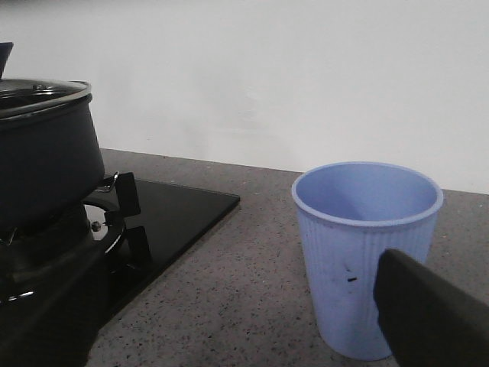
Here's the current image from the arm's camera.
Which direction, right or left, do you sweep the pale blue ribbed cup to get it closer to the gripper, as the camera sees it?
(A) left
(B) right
A
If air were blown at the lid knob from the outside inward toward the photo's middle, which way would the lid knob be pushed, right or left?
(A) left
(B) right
B
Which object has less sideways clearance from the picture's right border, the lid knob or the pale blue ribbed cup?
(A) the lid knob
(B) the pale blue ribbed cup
B
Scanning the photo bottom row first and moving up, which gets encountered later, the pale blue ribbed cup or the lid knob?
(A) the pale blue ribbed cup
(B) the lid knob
B
